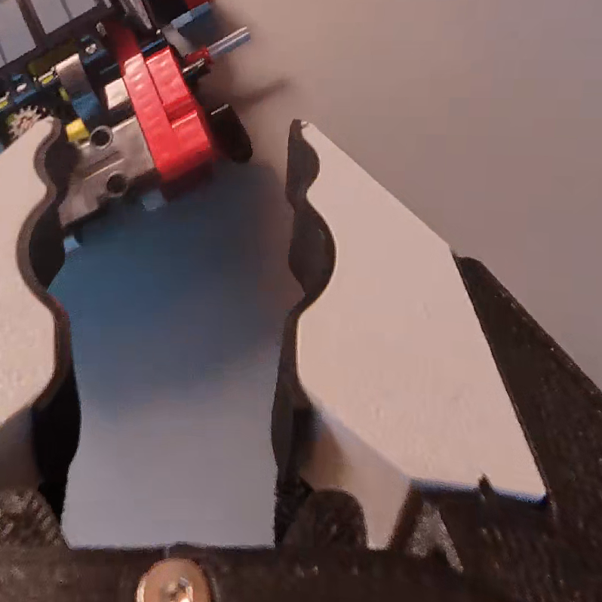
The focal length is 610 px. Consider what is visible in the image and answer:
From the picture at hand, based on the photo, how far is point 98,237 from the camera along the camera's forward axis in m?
0.207

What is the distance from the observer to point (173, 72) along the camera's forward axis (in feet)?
0.524

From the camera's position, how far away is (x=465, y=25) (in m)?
0.199

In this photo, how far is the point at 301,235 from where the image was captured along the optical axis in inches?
4.32

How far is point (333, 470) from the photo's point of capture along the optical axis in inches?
3.04
